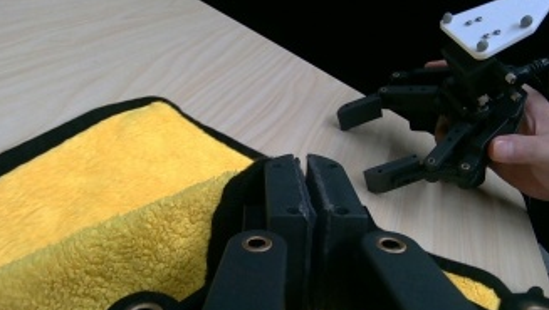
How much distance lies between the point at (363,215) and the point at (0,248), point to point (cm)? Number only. 15
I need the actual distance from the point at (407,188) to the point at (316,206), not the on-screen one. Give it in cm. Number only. 24
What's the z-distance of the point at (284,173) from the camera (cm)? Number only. 10
